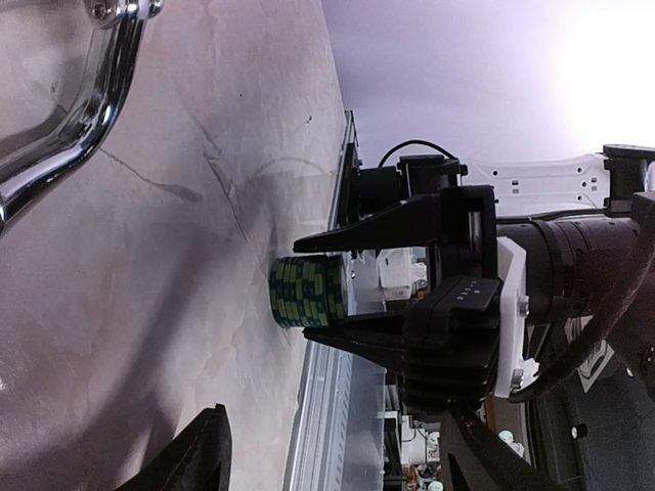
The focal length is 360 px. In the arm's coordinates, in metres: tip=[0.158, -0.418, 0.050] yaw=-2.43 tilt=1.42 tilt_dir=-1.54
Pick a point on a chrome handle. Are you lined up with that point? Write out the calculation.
Chrome handle: at (31, 171)
Spot straight below the gripper: (333, 424)
Offset right in the picture ~ -0.079 m
Offset up in the picture ~ 0.042 m
Picture right, in the arm's axes = (cos(yaw), sin(yaw)) = (cos(-2.43), sin(-2.43)) = (-0.757, -0.653)
Picture up, in the arm's axes = (-sin(yaw), cos(yaw)) = (0.653, -0.757)
Move = offset right * picture right + offset up * picture up = -0.079 * (-0.757, -0.653) + 0.042 * (0.653, -0.757) = (0.087, 0.020) m
Target = tip + move = (0.158, -0.418) + (0.087, 0.020) = (0.245, -0.398) m
Length of the move = sqrt(0.087**2 + 0.020**2) = 0.089 m
Lined up (within 0.02 m)? 0.089 >= 0.02, so no
